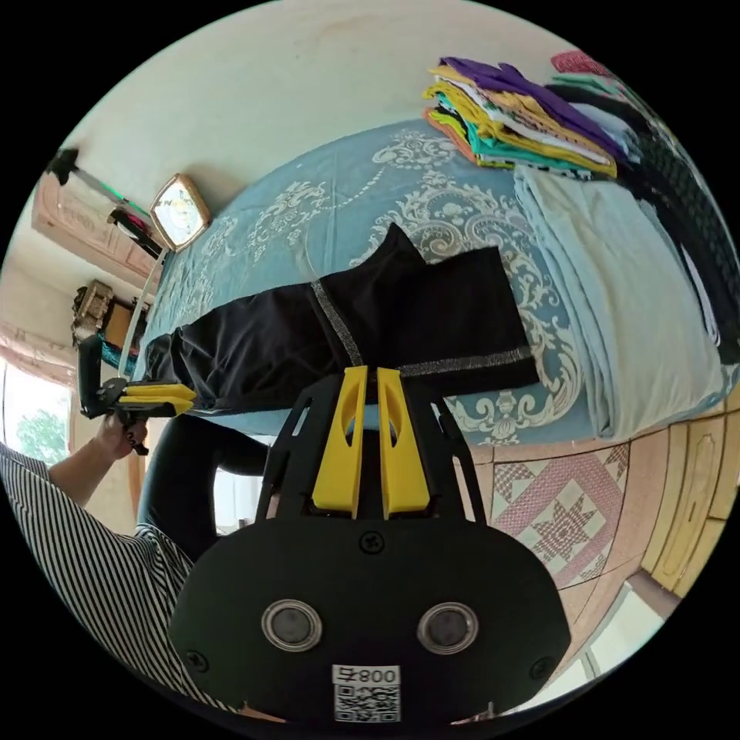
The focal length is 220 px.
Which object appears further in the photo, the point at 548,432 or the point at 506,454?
the point at 506,454

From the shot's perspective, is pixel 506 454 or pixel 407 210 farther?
pixel 506 454

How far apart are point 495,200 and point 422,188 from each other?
0.131 metres

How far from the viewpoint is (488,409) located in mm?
201

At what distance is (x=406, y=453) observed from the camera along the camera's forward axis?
74 mm

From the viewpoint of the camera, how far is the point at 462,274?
0.235 meters

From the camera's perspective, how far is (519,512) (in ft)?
1.864

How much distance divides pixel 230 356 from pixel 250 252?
0.296m

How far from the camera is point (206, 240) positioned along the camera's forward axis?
598 mm

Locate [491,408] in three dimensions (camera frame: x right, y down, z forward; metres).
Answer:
(0.120, 0.031, 0.200)

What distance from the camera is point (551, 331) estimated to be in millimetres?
191

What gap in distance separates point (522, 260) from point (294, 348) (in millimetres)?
327

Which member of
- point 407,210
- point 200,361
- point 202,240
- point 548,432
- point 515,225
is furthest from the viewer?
point 202,240

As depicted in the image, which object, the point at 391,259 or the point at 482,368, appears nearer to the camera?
the point at 482,368

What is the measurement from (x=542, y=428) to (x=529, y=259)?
0.212 metres

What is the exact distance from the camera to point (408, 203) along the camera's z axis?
297 mm

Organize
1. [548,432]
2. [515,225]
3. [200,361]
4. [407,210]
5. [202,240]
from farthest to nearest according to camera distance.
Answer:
[202,240]
[200,361]
[407,210]
[515,225]
[548,432]

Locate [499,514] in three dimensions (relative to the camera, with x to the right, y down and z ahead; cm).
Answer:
(44.5, 48.0, 59.4)

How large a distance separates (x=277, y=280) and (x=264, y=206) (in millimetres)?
376

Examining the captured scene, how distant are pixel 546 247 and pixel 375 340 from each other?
25.9 cm

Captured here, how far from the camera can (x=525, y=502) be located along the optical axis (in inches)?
22.50

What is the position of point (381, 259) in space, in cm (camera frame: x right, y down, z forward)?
(1.1, -16.6, 27.8)

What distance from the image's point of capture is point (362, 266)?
28.4 cm
